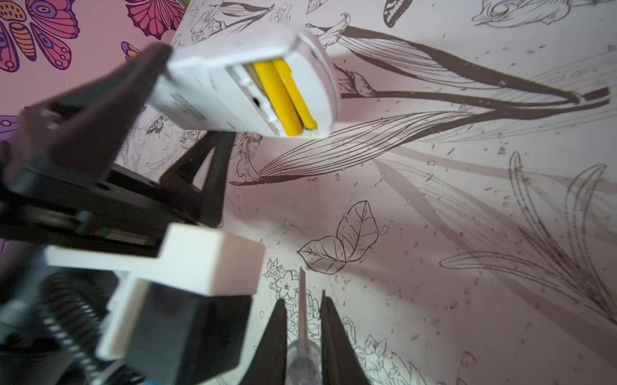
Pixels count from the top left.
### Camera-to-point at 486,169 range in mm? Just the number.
127

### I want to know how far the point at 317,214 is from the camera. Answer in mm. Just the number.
175

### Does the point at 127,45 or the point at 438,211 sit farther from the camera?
point at 127,45

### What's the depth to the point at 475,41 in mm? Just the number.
152

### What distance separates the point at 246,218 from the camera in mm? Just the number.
215

